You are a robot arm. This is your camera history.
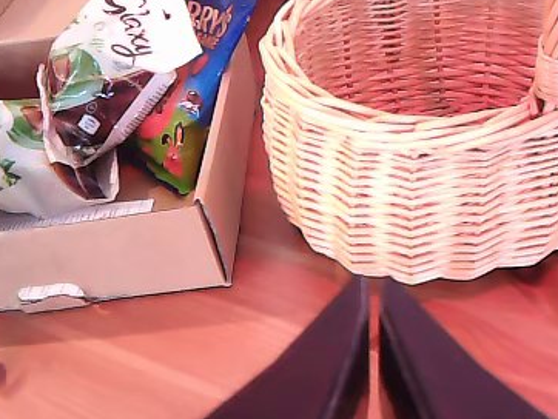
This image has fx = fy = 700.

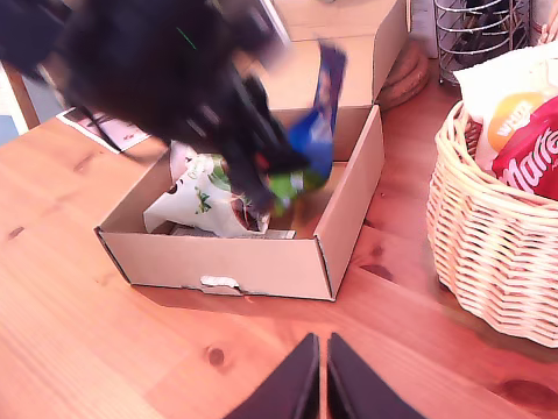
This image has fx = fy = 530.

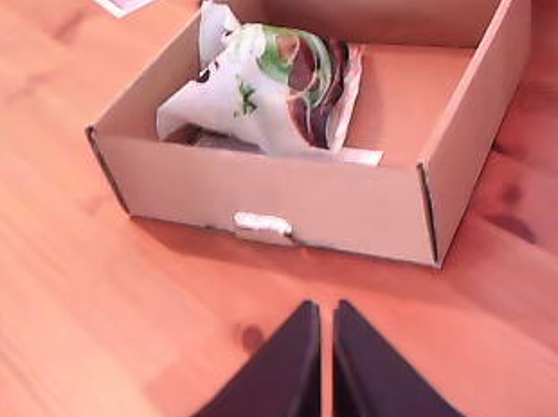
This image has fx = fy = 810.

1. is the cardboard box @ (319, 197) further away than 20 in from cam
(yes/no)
No
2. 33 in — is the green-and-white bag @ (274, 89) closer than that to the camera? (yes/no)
Yes
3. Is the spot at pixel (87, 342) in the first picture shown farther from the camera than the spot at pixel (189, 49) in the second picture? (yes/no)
Yes
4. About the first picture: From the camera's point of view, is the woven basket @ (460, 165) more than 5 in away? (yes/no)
Yes
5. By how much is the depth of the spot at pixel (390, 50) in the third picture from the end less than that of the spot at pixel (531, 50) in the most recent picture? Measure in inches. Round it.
4
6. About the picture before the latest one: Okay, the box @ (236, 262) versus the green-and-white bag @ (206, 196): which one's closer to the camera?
box
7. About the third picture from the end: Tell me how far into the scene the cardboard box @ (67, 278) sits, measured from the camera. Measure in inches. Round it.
16
